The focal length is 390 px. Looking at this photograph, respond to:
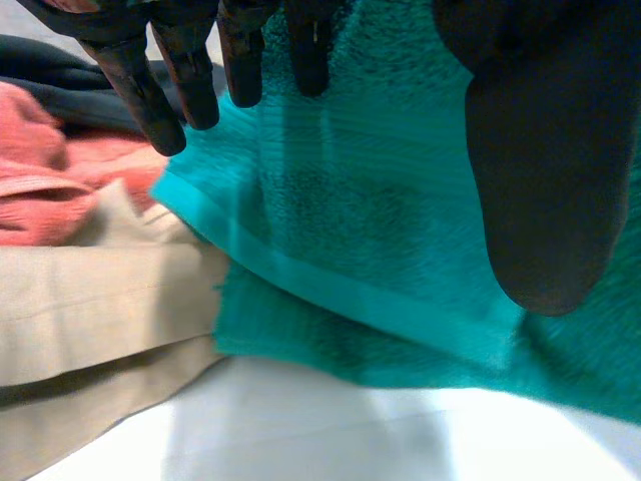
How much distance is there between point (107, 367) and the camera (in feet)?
0.568

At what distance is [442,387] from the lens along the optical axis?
18.1 centimetres

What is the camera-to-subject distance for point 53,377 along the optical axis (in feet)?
0.535

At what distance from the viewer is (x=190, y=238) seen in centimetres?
22.2

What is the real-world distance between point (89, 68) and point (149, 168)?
0.503ft

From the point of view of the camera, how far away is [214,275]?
209mm

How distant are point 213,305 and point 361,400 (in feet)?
0.280

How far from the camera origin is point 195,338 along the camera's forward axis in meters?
0.188

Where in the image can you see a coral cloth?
(40, 180)

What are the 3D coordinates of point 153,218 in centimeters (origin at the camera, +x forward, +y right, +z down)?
(27.0, -11.6, -1.7)

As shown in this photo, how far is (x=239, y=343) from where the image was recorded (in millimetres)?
187

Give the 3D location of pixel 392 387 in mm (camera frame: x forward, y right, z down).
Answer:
(181, 33, 66)

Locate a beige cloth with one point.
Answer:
(91,302)

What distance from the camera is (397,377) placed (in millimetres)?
182
